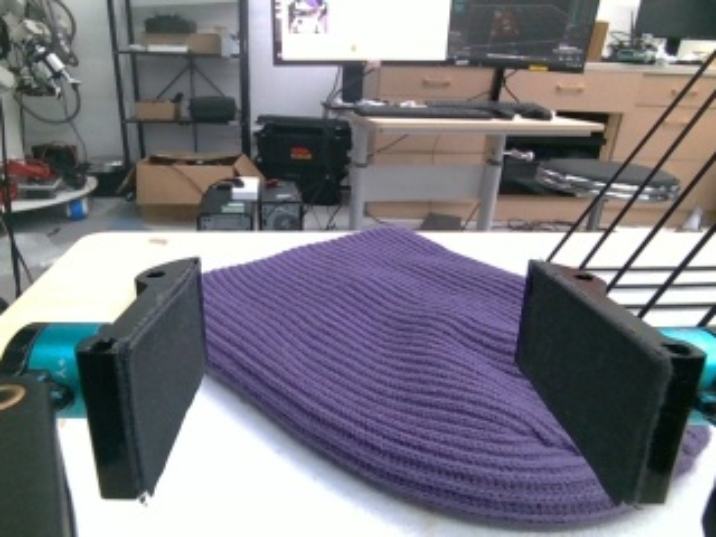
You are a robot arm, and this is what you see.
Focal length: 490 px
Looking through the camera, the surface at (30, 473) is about 4.7 cm away.
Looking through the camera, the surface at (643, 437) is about 7.4 cm away.
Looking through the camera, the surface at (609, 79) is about 254.0 cm away.
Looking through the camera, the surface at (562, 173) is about 122.7 cm away.
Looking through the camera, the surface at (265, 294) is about 28.7 cm away.
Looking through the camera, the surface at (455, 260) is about 35.5 cm away.
